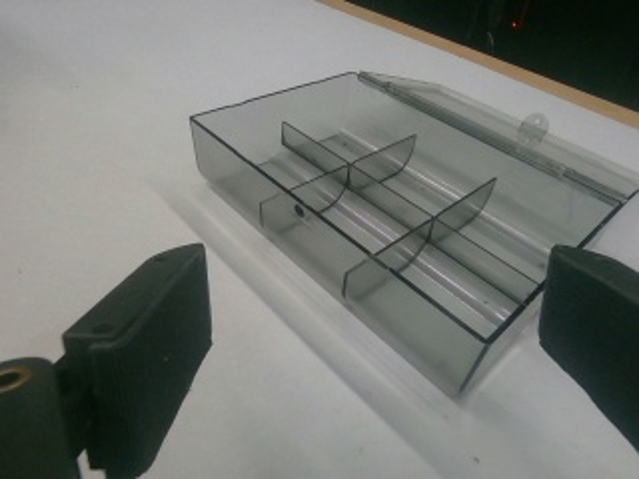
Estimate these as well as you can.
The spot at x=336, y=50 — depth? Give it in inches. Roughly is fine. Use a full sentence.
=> The spot at x=336, y=50 is at a depth of 18 in.
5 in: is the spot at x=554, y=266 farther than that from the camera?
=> Nope.
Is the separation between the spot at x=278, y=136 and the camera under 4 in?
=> Nope.
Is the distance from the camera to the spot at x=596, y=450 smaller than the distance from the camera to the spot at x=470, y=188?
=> Yep.
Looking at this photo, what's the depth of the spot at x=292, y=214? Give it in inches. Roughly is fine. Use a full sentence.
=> Along the camera's viewing axis, the spot at x=292, y=214 is 8 in out.
